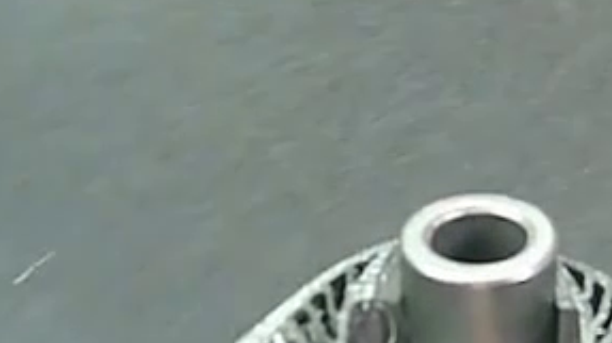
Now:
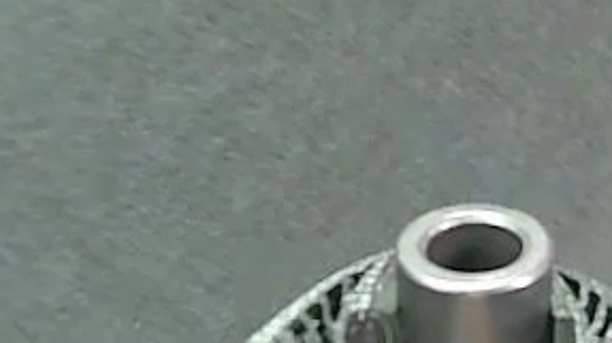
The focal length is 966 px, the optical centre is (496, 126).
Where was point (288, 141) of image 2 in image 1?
[458, 160]
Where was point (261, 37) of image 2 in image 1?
[440, 80]
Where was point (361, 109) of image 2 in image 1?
[512, 138]
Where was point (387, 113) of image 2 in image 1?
[532, 142]
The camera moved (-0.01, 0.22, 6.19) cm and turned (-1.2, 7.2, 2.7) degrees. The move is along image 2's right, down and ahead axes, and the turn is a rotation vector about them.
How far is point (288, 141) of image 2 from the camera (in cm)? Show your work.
Same point in image 1: (458, 160)
Lens distortion: small
Without the rotation = (458, 160) rotated by (1.2, -7.2, -2.7) degrees = (336, 145)
Disparity in x = 336 − 288 = 48 px
Pixels from centre = 336 − 496 = -160 px
Depth = (focal length × move right − pixels from centre × move ahead) ÷ disparity = (966 × (-0.01) − (-160) × 6.19) ÷ 48 = (-9.66 − (-990.4)) ÷ 48 = 980.74 ÷ 48 = 20.4 cm
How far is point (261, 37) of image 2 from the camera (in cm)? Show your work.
Same point in image 1: (440, 80)
Lens distortion: small
Without the rotation = (440, 80) rotated by (1.2, -7.2, -2.7) degrees = (314, 64)
Disparity in x = 314 − 261 = 53 px
Pixels from centre = 314 − 496 = -182 px
Depth = (focal length × move right − pixels from centre × move ahead) ÷ disparity = (966 × (-0.01) − (-182) × 6.19) ÷ 53 = (-9.66 − (-1126.58)) ÷ 53 = 1116.92 ÷ 53 = 21.1 cm
